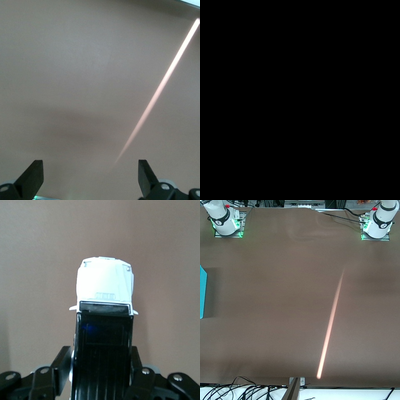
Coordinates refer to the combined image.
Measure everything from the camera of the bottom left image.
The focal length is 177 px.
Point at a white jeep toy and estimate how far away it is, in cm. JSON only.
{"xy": [106, 284], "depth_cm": 14.4}
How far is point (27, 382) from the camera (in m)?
0.110
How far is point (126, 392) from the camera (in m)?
0.089
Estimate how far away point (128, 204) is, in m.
0.283
